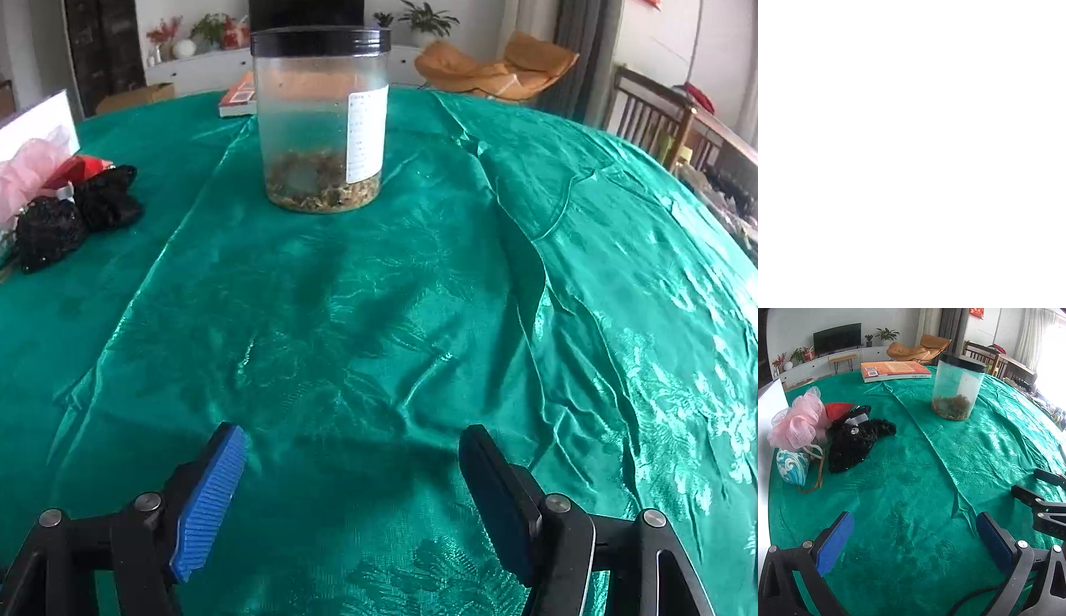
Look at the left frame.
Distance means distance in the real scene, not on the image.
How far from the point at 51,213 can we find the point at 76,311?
82 mm

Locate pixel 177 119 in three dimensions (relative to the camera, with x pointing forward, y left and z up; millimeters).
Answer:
(383, 259, 257)

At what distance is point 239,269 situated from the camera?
181 mm

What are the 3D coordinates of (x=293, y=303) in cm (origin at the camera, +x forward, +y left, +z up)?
(16.7, 4.0, 0.2)

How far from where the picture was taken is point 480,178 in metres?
0.274

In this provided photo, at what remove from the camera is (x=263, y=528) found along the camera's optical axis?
0.097 metres

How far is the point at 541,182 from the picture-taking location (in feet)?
0.955

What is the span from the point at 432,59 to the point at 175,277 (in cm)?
212.0

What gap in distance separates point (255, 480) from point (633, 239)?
31.7 centimetres

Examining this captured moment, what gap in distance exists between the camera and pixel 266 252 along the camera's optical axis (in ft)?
0.630

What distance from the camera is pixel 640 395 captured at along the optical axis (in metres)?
0.143

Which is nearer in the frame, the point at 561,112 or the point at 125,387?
the point at 125,387

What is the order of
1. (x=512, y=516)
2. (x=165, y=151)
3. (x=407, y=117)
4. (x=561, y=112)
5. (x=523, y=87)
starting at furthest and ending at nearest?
(x=561, y=112), (x=523, y=87), (x=407, y=117), (x=165, y=151), (x=512, y=516)

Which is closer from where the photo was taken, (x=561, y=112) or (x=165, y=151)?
(x=165, y=151)

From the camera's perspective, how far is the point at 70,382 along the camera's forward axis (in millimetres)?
122

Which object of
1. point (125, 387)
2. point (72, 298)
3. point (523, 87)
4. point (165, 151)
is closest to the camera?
point (125, 387)

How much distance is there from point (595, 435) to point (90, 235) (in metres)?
0.327

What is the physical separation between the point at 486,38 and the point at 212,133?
2.796 m

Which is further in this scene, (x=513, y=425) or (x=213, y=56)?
(x=213, y=56)

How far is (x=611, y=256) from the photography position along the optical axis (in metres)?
0.225

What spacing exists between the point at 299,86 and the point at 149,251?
131mm

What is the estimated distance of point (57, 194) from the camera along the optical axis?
0.171 meters

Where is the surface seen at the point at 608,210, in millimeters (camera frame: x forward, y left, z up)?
(280, -214, 93)
